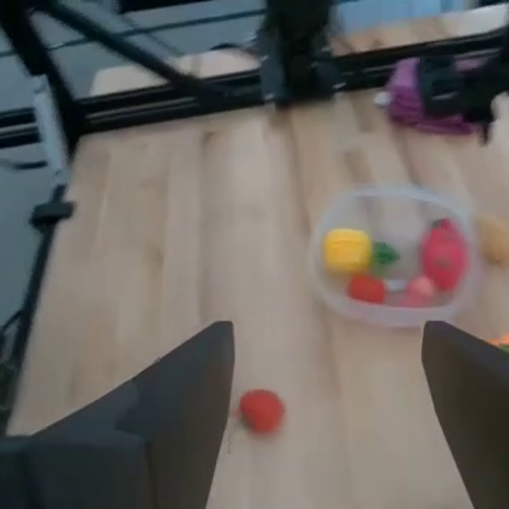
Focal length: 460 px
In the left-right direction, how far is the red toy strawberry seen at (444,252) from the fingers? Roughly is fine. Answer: 15 centimeters to the right.
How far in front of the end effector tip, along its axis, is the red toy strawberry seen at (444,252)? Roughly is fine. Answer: 35 centimeters.
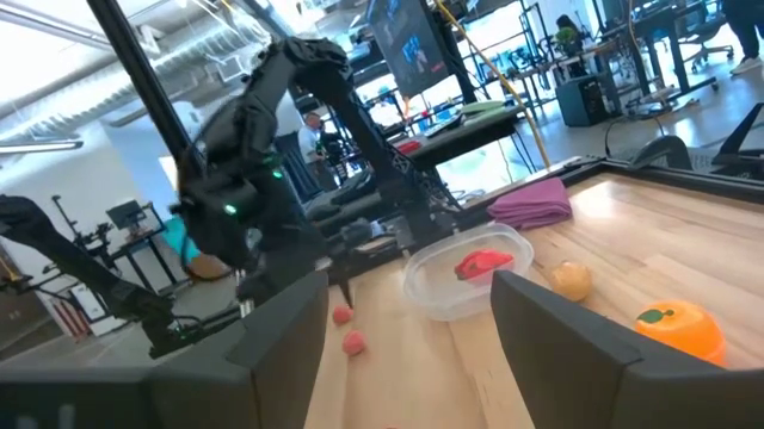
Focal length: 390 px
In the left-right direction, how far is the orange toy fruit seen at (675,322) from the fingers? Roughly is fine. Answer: 21 centimeters to the right.
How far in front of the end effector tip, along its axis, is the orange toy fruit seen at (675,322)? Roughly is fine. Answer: 14 centimeters.
